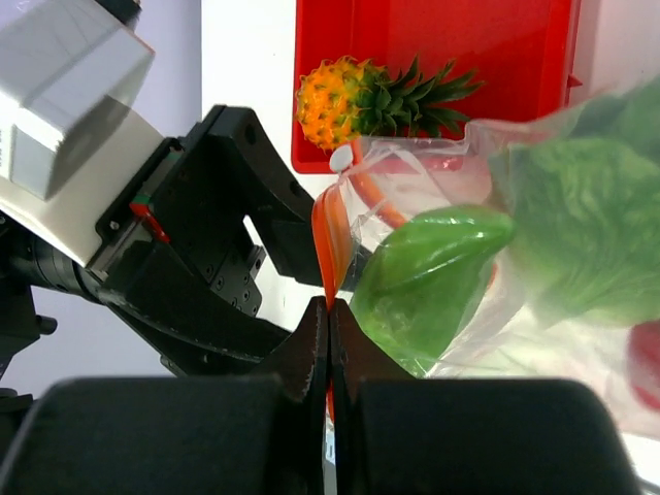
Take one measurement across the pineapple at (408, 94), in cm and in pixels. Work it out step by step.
Real span ~ 18.4 cm
Edge pixels: (297, 108), (481, 85)
Span in the image = sqrt((481 - 297)**2 + (108 - 85)**2) = 185 px
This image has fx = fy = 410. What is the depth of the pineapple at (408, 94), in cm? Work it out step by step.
Distance = focal length * real span / span in the image = 410 * 18.4 / 185 = 40.8 cm
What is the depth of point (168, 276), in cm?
12.8
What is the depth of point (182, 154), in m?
0.150
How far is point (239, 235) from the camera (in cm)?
18.9
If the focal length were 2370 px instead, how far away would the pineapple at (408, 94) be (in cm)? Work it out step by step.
Distance = focal length * real span / span in the image = 2370 * 18.4 / 185 = 235.7 cm
